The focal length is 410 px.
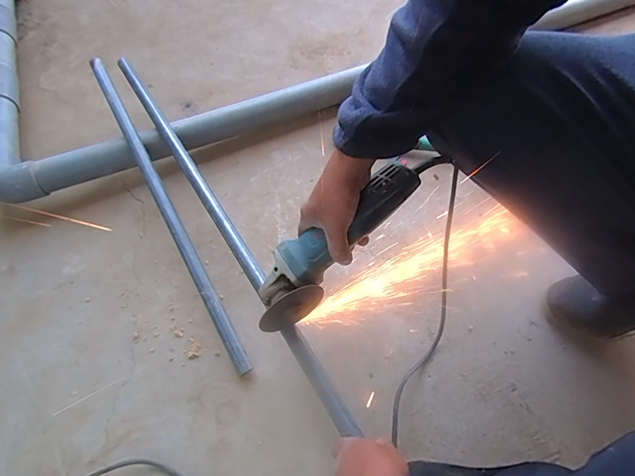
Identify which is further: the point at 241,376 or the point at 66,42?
the point at 66,42

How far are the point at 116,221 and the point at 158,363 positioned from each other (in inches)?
12.40

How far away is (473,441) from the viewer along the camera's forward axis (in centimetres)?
58.2

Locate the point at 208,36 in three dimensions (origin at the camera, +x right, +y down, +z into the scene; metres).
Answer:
(-0.294, -0.541, 1.101)

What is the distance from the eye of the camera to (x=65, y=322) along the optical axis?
0.698m

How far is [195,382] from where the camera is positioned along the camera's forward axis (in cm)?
63.9

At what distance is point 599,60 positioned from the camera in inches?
16.02

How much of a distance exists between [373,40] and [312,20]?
0.182 m

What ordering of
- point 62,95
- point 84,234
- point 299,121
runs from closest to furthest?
point 84,234
point 299,121
point 62,95

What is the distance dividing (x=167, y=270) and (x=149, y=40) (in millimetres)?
699

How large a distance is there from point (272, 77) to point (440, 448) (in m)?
0.870

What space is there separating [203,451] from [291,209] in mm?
437

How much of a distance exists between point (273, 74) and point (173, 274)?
0.568 meters

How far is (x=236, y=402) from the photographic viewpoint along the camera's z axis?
62.1 centimetres

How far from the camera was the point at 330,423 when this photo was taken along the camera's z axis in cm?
60.8

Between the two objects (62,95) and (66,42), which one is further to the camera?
(66,42)

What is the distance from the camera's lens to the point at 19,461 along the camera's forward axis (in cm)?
59.6

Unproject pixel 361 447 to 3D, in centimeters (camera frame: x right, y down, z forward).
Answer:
(4.9, 23.6, 45.8)

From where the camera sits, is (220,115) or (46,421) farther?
(220,115)

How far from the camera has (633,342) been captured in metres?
0.650

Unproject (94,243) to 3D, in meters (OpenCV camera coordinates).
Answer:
(-0.426, 0.010, 0.785)

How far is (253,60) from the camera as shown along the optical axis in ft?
3.433

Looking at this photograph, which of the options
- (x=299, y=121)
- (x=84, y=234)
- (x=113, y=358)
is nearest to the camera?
(x=113, y=358)
